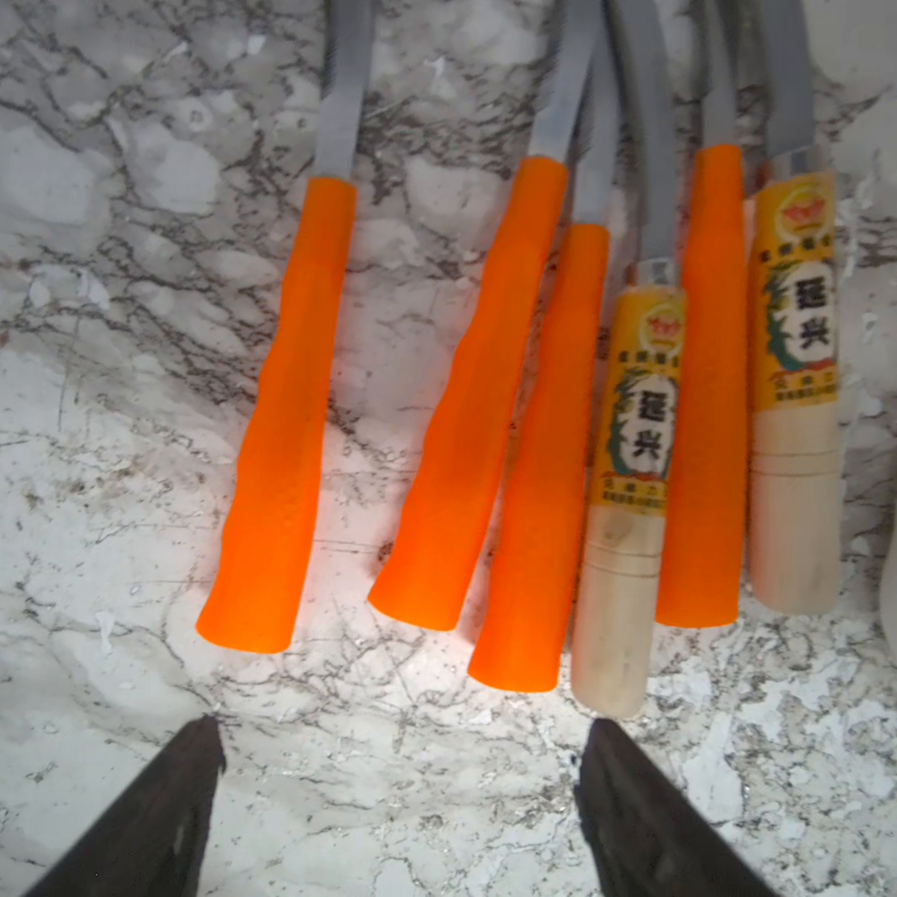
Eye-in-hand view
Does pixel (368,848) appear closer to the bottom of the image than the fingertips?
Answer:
Yes.
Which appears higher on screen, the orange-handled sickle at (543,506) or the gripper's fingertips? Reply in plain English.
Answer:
The orange-handled sickle at (543,506) is higher in the picture.
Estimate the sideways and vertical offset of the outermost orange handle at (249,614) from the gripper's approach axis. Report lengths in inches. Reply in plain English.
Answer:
Go 1.8 inches to the left and 1.1 inches down.
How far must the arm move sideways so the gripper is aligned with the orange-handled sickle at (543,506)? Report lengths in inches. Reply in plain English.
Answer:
2.0 inches to the right, more or less.
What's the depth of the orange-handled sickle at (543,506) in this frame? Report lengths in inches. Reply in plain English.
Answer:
About 6.5 inches.
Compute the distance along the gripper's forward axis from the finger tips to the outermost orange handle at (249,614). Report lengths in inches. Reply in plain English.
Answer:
Still 2.4 inches.
